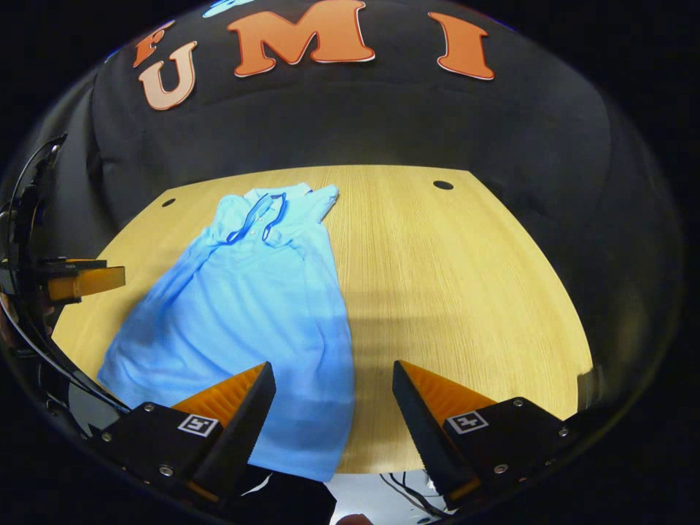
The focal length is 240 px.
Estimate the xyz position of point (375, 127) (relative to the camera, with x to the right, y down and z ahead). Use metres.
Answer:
(0.077, -0.403, 0.523)

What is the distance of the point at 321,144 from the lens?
0.574 m

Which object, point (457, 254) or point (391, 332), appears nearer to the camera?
point (391, 332)

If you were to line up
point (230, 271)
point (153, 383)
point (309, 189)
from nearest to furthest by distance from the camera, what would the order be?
point (153, 383) → point (230, 271) → point (309, 189)

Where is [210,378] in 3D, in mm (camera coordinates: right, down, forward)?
(-152, 146, 196)

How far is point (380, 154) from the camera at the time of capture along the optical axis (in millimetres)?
597

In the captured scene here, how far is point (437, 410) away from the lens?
0.083 m

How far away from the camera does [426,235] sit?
1.250 ft

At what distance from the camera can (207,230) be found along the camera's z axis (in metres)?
0.382

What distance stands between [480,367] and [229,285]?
34.4 cm

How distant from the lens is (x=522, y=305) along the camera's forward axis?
0.261 metres

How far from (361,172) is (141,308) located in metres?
0.621

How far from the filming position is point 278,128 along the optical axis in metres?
0.524

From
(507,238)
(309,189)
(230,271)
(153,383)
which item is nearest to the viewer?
(153,383)

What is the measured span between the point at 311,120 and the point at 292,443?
717 mm

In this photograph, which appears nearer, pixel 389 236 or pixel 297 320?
pixel 297 320

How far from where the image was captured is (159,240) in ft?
1.365

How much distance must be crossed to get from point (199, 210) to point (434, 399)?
63.6cm

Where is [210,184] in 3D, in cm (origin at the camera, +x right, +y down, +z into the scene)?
(-45.5, -29.8, 63.6)

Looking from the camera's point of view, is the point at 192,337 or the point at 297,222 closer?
the point at 192,337

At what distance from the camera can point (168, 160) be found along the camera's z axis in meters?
0.562

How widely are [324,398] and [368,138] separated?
64.8cm

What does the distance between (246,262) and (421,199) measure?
38.3 centimetres
